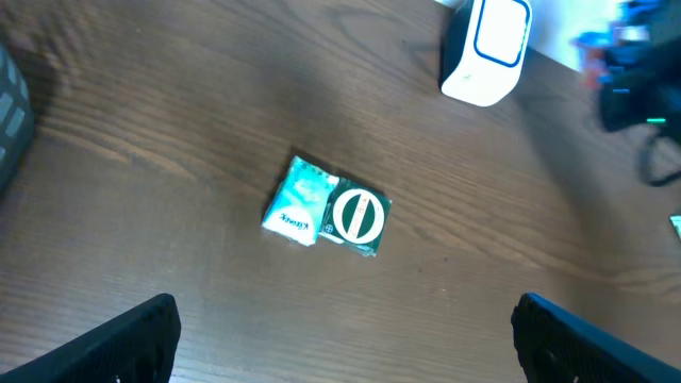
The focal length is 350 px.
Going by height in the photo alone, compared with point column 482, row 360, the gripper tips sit higher.
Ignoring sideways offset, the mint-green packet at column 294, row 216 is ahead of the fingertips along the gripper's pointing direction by 8.4 in.
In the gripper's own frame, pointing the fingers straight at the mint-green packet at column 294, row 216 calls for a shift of 1.8 in left and 3.6 in down.
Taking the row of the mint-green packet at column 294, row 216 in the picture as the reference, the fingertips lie below it.
